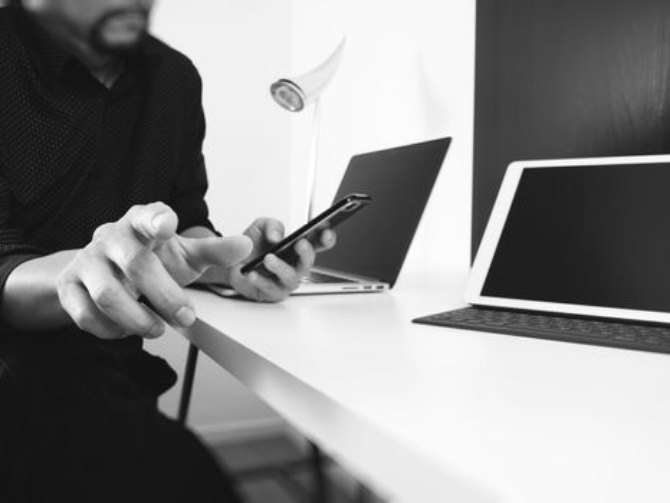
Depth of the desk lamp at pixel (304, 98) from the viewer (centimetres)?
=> 119.9 centimetres
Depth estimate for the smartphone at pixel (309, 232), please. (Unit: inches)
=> 32.4 inches
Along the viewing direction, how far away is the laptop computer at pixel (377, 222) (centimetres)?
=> 101.1 centimetres
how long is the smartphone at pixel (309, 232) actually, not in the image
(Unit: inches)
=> 5.7 inches
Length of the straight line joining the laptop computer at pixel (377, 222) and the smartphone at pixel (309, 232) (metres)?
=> 0.207 metres
